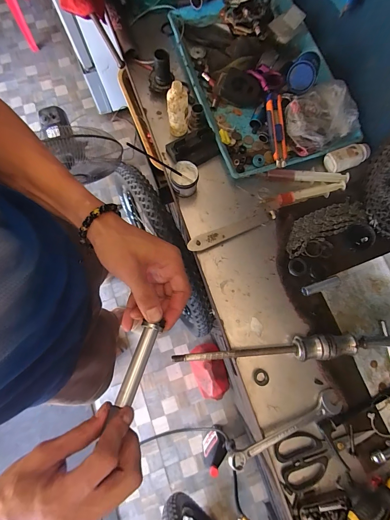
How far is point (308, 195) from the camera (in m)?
0.543
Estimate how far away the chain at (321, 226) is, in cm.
54.0
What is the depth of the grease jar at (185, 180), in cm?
53.6
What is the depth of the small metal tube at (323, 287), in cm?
50.8
